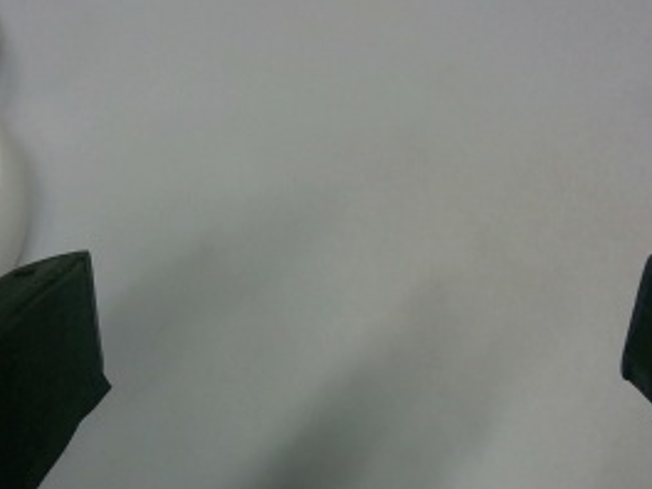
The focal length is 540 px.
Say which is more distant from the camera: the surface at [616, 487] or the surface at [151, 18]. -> the surface at [151, 18]
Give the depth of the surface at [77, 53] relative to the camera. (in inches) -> 9.2 in
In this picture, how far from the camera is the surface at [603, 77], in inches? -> 10.7 in
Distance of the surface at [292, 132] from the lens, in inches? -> 8.9 in
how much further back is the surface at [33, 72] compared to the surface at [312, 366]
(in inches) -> 1.9 in
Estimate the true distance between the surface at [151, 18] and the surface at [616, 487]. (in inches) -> 10.5 in
